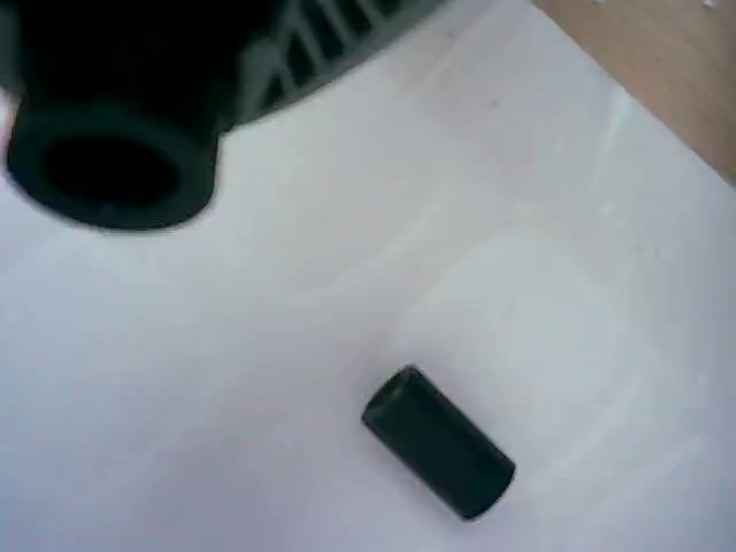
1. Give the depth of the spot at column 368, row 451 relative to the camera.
26.4 cm
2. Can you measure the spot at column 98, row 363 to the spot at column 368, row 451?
13.9 cm
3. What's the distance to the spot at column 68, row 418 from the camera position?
24.9 cm
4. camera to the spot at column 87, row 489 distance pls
24.8 cm
